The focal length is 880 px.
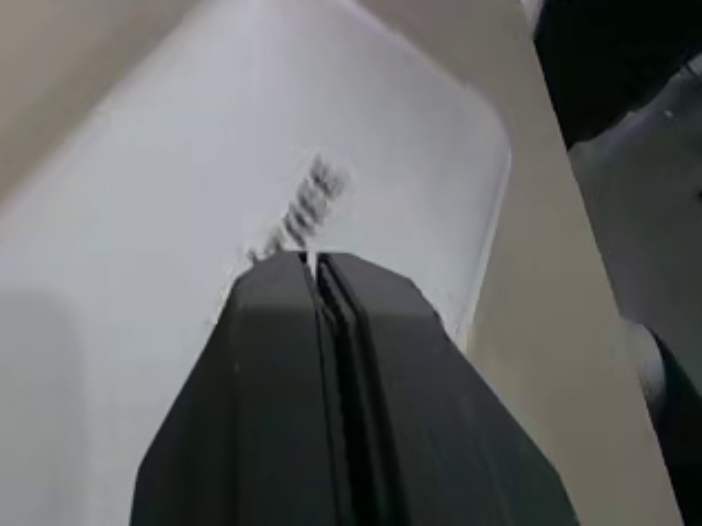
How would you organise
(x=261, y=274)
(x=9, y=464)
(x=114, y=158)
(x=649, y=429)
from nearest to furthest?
(x=261, y=274) < (x=9, y=464) < (x=114, y=158) < (x=649, y=429)

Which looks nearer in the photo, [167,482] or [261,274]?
[167,482]

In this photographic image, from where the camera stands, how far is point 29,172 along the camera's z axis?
15.5 cm

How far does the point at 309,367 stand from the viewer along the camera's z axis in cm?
7.3

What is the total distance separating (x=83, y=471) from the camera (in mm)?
124

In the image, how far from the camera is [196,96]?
0.619 feet

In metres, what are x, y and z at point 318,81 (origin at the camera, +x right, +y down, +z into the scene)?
(-0.008, -0.045, 0.215)

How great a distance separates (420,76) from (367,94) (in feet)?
0.085

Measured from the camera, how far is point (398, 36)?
24.7 cm

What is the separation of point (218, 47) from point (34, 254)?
0.080 metres

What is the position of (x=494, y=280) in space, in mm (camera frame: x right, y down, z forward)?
(33, 4, 210)

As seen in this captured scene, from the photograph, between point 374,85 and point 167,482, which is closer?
point 167,482

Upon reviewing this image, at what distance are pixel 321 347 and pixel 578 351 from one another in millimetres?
149

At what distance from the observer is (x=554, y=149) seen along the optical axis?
0.260 meters

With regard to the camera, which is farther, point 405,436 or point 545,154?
point 545,154

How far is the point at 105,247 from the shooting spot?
0.152m

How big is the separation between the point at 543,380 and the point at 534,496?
0.137 m

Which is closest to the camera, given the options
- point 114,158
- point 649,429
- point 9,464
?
point 9,464

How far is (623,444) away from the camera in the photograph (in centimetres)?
20.6

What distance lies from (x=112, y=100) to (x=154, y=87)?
0.011m

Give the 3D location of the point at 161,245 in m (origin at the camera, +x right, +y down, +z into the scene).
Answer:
(-0.035, -0.003, 0.158)

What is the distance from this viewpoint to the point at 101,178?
162 mm
